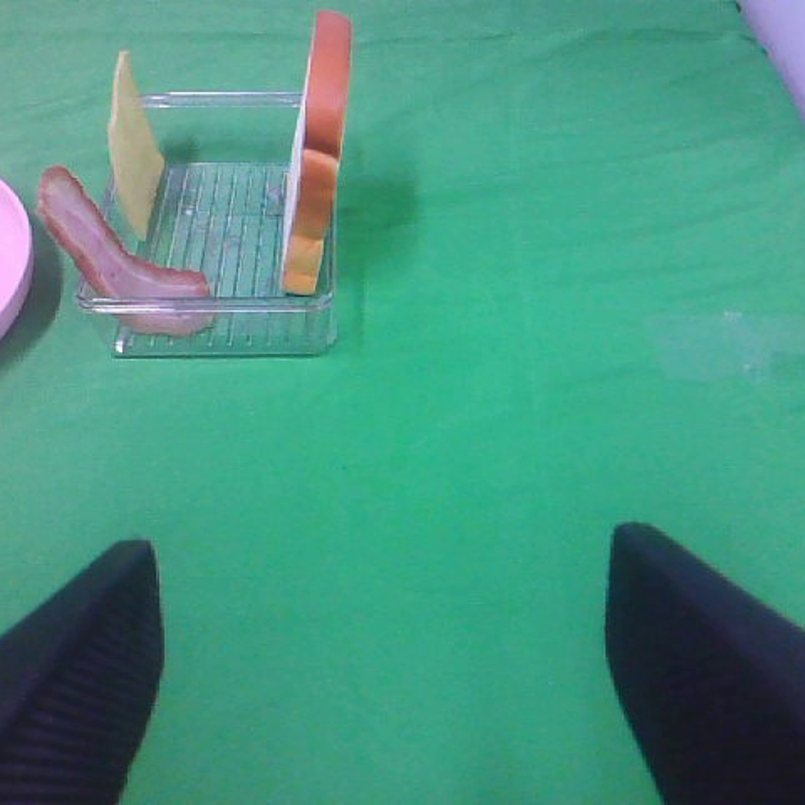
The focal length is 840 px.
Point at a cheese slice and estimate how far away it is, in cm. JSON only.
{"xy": [136, 143], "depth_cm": 51.9}
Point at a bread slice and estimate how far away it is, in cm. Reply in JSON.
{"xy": [319, 151], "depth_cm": 42.2}
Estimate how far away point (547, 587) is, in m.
0.378
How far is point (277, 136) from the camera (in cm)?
59.4
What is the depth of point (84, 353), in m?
0.465
